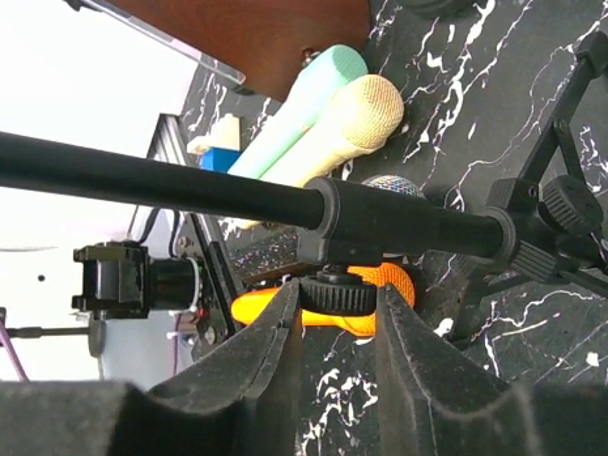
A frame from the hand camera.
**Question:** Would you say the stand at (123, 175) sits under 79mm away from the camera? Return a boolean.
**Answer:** False

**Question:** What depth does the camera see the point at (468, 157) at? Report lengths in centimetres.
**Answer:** Estimated at 30.1cm.

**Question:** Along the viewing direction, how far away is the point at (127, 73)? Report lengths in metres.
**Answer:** Looks like 0.744m.

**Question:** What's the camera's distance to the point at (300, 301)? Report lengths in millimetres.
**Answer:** It's roughly 127mm from the lens.

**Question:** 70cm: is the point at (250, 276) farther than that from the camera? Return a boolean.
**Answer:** False

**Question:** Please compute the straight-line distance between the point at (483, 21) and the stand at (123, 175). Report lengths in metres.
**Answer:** Somewhere around 0.262m.

